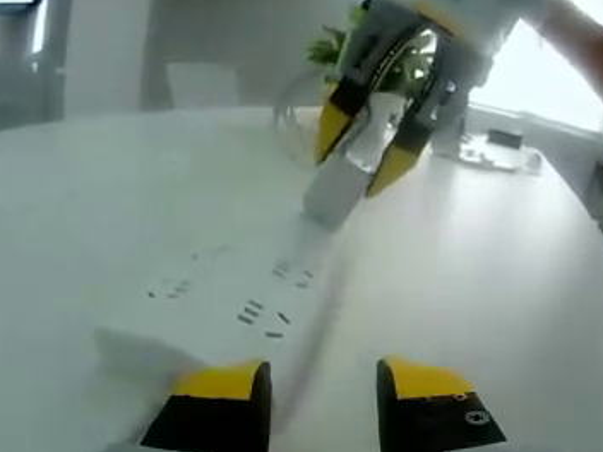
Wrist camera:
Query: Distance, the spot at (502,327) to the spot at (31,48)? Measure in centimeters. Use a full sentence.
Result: Measured point to point, the spot at (502,327) and the spot at (31,48) are 429.6cm apart.
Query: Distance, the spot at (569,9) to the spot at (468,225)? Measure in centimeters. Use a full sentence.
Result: Measured point to point, the spot at (569,9) and the spot at (468,225) are 27.2cm apart.
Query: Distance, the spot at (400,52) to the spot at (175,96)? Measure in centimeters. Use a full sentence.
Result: Measured point to point, the spot at (400,52) and the spot at (175,96) are 119.5cm apart.
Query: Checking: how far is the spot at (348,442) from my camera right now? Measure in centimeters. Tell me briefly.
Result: Measured from the camera, the spot at (348,442) is 13.2cm away.
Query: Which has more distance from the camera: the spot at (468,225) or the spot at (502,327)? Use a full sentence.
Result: Between the spot at (502,327) and the spot at (468,225), the one lying at greater depth is the spot at (468,225).
